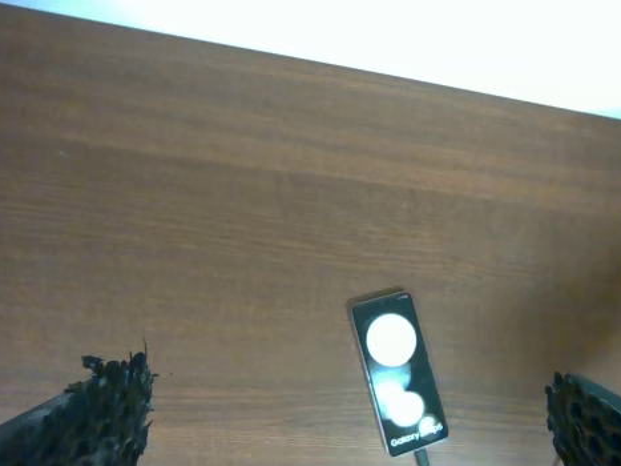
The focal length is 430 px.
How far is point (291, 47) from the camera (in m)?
0.513
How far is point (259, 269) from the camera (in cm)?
46.8
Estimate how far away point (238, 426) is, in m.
0.432
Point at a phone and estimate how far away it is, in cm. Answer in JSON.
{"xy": [394, 354], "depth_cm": 47.3}
